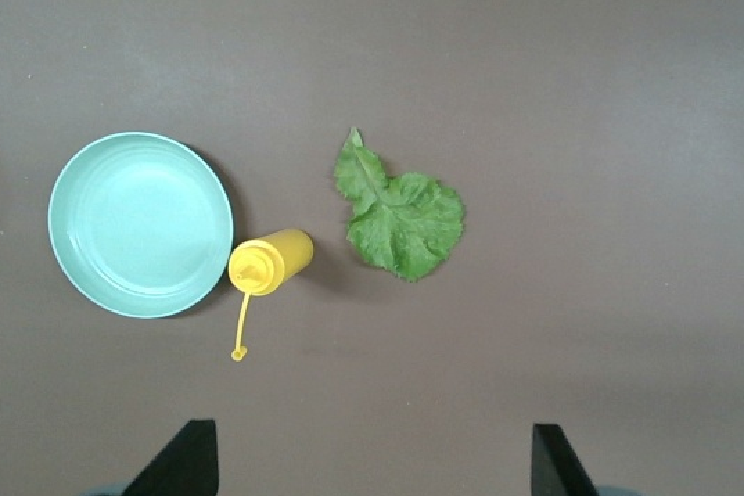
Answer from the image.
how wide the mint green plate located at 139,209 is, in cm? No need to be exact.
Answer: 20 centimeters
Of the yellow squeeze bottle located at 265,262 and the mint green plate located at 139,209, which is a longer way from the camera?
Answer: The mint green plate
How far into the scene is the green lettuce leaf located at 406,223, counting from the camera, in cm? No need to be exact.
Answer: 57 centimeters
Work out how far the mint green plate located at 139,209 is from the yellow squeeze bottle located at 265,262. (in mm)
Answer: 235 millimeters
